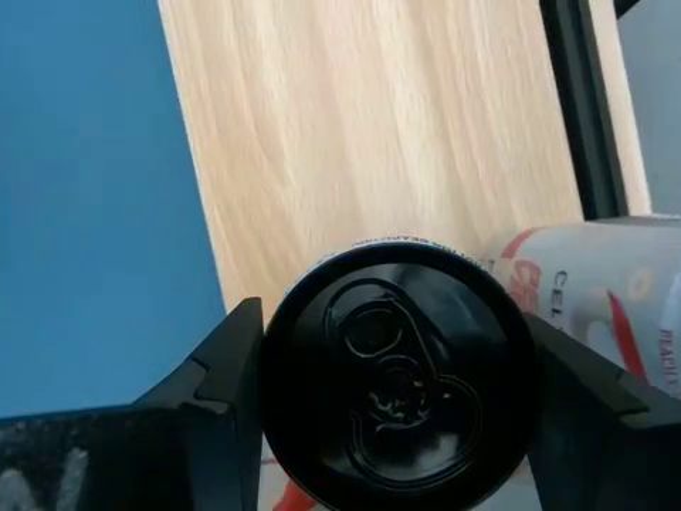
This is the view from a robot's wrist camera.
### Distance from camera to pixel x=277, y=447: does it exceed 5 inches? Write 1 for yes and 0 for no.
0

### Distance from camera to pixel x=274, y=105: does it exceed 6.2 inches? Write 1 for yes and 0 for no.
1

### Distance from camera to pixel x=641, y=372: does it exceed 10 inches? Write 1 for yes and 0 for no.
0

